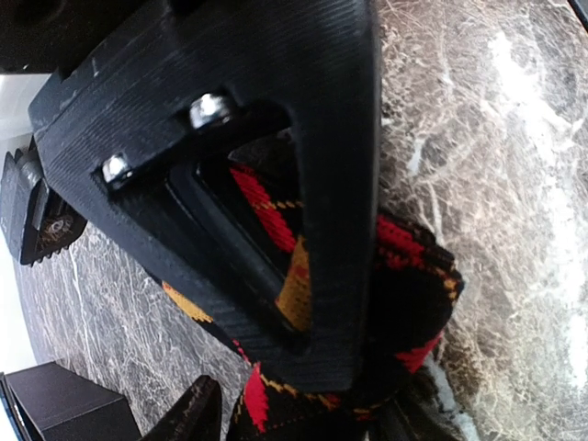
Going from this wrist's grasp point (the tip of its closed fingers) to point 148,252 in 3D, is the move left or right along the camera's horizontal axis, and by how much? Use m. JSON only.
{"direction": "left", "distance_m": 0.031}

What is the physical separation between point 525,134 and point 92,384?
13.28 inches

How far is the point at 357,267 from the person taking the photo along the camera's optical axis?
51 millimetres

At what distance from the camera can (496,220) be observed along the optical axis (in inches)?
2.90

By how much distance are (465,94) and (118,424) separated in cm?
27.9

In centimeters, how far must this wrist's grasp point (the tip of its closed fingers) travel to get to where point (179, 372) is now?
8.8

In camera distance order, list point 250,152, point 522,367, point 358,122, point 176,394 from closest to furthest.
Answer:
point 358,122
point 522,367
point 250,152
point 176,394

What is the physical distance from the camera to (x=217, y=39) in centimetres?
3.5

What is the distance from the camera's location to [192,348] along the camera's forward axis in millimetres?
142

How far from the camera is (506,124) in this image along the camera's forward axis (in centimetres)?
7.0

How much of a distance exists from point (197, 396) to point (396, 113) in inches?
3.94

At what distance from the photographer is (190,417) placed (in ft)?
0.22

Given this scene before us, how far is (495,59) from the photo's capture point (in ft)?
0.23

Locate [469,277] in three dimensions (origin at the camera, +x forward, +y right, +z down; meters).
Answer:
(0.078, 0.052, 0.016)

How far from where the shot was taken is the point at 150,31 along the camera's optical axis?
3.7 centimetres

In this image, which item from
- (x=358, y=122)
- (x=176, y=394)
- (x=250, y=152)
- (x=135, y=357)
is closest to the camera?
(x=358, y=122)

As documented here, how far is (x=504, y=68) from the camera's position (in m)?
0.07

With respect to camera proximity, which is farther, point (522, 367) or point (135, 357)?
point (135, 357)

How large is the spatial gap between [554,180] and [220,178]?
0.300ft

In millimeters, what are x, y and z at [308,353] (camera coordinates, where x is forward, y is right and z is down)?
(64, 5, 28)

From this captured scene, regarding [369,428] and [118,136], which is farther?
[369,428]

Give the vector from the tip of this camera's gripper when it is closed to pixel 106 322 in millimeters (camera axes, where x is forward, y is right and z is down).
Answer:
(102, -133, 18)

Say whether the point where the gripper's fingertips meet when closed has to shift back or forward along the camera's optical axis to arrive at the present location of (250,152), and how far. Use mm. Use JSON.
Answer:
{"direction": "forward", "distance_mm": 23}

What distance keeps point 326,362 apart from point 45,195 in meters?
0.10

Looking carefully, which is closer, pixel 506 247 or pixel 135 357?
pixel 506 247

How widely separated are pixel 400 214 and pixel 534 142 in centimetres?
4.6

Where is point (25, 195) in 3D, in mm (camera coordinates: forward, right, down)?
(75, -82, -8)
